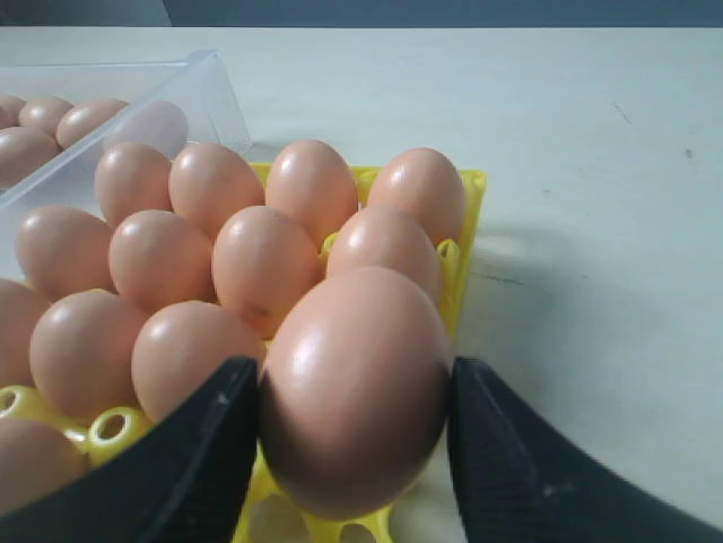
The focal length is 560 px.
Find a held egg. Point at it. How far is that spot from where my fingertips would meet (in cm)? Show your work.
Where the fingertips would meet: at (357, 395), depth ≈ 12.0 cm
Held egg: at (350, 341), depth ≈ 11.0 cm
Ahead = object depth - fingertip depth = 11.0 - 12.0 = -1.0 cm
Right of the fingertips ≈ -0.1 cm
Down from the fingertips ≈ -1.3 cm
Distance = √(ahead² + right² + down²) = √((-1.0)² + (-0.1)² + (-1.3)²) = 1.6 cm
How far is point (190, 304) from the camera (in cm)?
18.1
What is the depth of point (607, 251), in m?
0.267
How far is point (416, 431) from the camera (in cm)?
10.8
